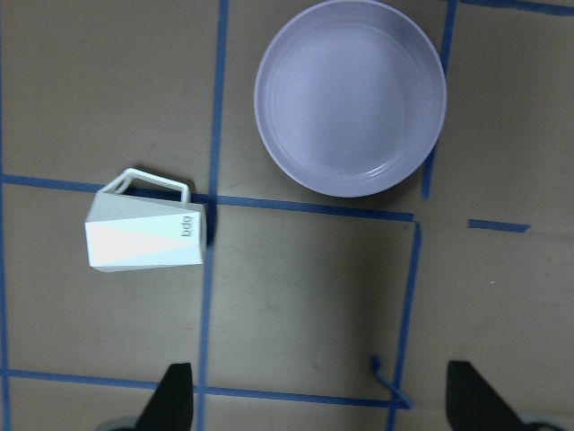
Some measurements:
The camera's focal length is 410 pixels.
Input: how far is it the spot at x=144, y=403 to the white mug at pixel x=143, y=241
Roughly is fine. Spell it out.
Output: nine inches
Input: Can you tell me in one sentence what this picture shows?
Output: A pale round dish and a white object with a handle sit on a brownish-grey surface marked with lines of blue tape, with dark gripper fingers at the bottom edge.
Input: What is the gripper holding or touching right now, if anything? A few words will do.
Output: Nothing, it's empty
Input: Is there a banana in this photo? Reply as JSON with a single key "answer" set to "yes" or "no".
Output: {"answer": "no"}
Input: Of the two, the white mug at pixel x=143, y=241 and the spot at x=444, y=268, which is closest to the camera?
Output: the white mug at pixel x=143, y=241
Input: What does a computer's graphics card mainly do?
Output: It processes and produces the images shown on the screen.
